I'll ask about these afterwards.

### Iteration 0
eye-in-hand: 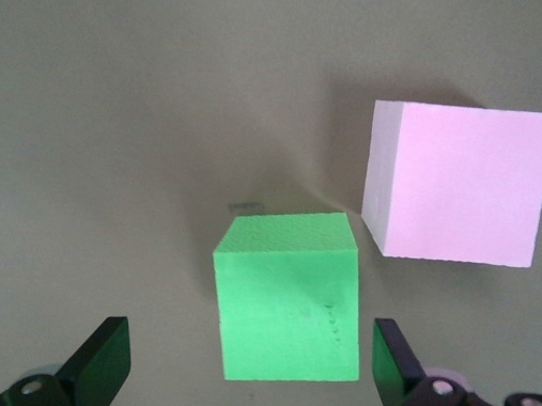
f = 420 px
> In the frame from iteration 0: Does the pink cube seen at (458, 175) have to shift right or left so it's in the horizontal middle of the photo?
Left.

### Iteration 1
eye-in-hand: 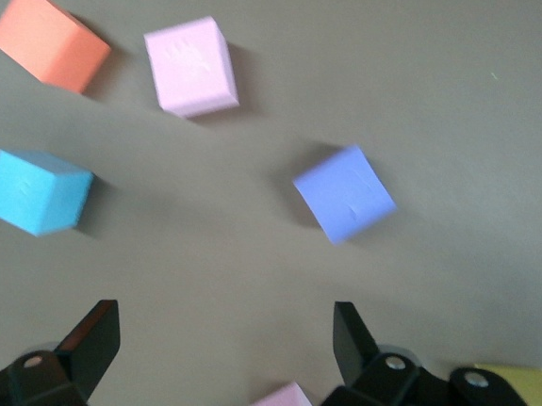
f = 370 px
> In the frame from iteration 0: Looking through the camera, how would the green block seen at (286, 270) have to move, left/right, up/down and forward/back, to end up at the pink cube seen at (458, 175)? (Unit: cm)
Right: 6.6 centimeters, up: 3.8 centimeters, back: 0.9 centimeters.
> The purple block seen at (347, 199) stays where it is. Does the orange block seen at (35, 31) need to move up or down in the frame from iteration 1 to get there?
Down.
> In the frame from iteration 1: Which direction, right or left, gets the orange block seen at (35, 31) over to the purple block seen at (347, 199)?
Right.
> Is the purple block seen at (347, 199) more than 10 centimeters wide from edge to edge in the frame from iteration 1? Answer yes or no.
No.
